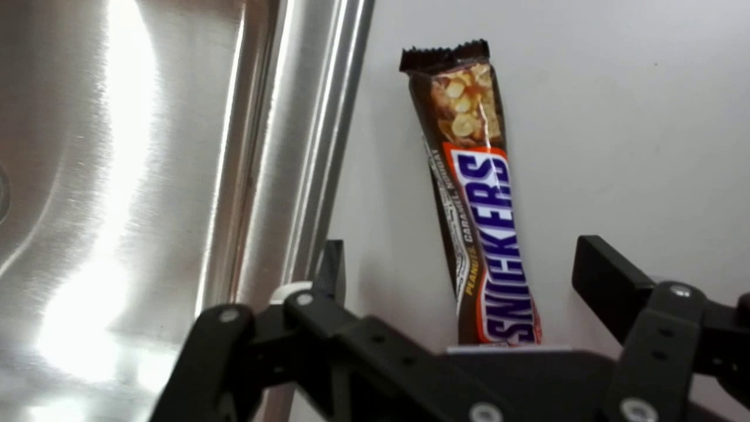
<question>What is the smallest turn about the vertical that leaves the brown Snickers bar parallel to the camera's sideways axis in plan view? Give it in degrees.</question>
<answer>About 78°.</answer>
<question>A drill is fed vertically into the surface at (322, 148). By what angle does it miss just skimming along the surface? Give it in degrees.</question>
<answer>About 74°.</answer>
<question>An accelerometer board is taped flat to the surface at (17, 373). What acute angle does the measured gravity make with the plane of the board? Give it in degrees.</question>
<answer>About 40°.</answer>
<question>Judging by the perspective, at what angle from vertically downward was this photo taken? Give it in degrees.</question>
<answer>About 13°.</answer>
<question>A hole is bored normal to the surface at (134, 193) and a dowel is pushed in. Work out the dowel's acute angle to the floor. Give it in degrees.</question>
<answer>About 85°.</answer>
